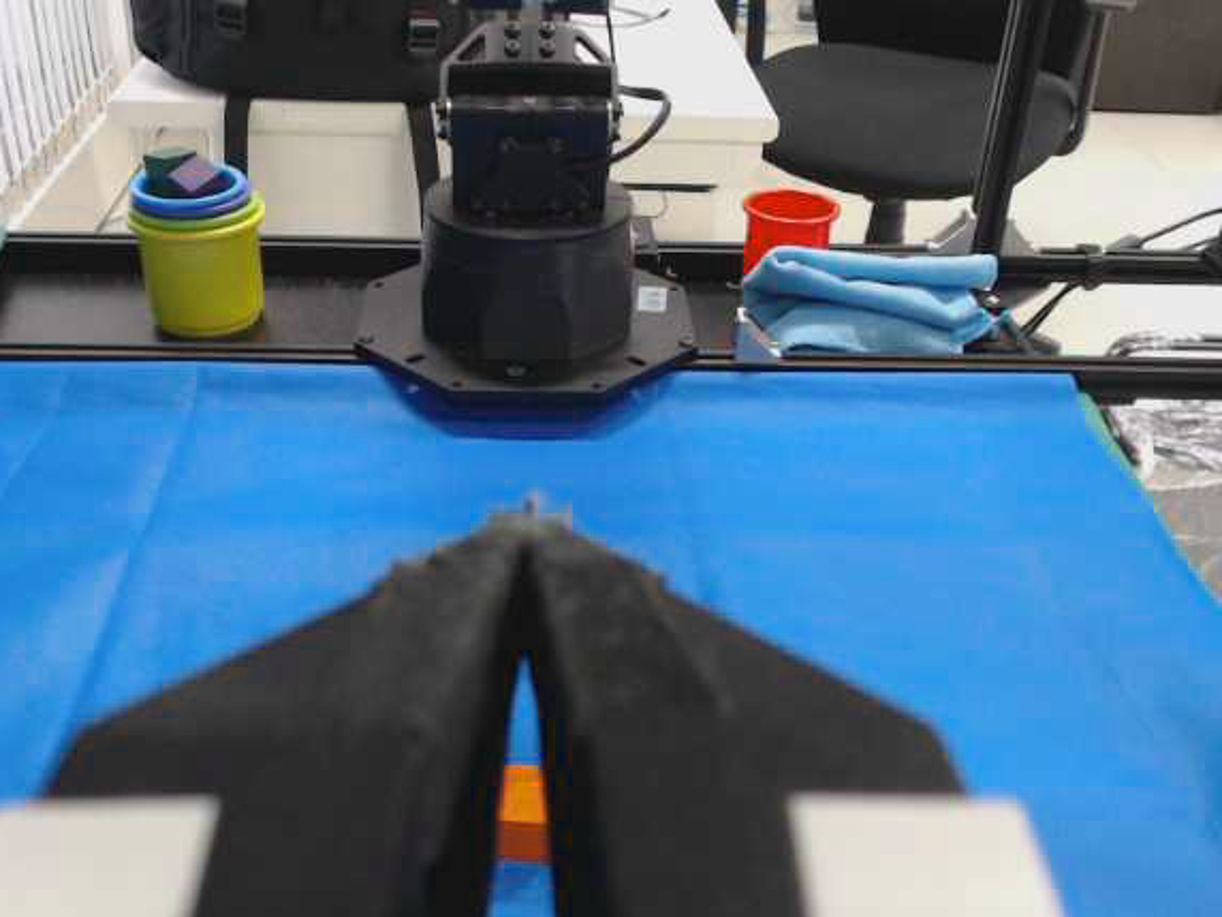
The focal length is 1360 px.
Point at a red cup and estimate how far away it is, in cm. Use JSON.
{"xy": [789, 221], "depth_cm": 83.8}
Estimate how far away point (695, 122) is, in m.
1.321
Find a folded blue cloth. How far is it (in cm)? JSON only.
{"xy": [870, 300], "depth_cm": 78.4}
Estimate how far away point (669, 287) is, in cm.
83.1
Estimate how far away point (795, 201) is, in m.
0.895
